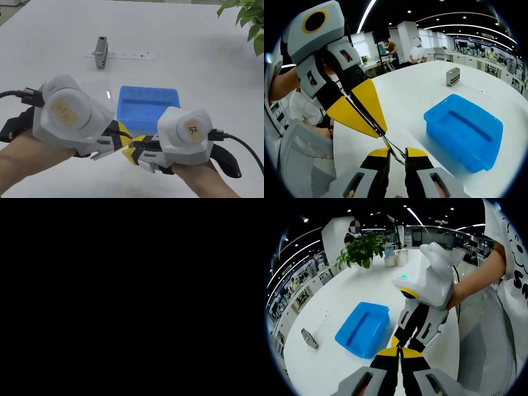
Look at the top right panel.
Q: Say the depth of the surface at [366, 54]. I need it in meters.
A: 3.510 meters.
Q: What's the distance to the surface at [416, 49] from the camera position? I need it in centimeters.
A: 177.0 centimeters.
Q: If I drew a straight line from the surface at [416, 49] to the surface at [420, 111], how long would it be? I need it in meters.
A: 2.074 meters.
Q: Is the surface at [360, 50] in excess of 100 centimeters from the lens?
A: Yep.
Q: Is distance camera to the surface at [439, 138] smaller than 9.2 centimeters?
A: Nope.
